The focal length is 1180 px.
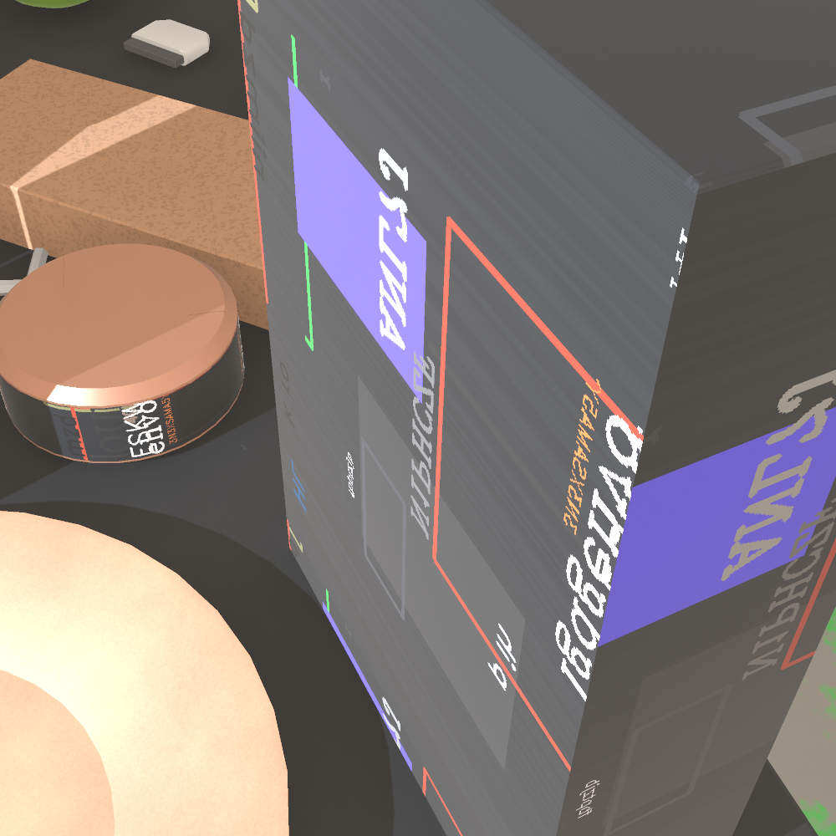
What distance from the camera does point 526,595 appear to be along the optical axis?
0.677 feet

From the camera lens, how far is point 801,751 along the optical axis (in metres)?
1.148

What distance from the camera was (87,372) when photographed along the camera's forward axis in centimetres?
38.4

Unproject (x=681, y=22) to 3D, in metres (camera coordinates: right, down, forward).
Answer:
(0.034, -0.051, 0.152)

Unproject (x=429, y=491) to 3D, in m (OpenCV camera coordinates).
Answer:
(0.002, 0.015, 0.236)

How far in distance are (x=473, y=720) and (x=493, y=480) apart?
0.253ft

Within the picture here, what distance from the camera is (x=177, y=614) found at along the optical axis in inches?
13.40

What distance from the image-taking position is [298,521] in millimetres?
353

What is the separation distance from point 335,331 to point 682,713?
0.107 m

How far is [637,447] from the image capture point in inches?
6.09

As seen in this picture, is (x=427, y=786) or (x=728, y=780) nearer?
(x=728, y=780)

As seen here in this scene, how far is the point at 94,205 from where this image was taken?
1.500 ft

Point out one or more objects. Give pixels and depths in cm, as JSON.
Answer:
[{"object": "plug", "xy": [169, 43], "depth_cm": 59.3}]

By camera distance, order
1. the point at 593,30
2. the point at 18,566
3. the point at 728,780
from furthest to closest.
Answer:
the point at 18,566
the point at 728,780
the point at 593,30

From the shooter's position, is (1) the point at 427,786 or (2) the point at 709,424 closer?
(2) the point at 709,424

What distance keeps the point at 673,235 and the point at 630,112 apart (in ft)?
0.052

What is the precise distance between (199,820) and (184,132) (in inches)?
11.72

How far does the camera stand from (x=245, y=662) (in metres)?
0.327
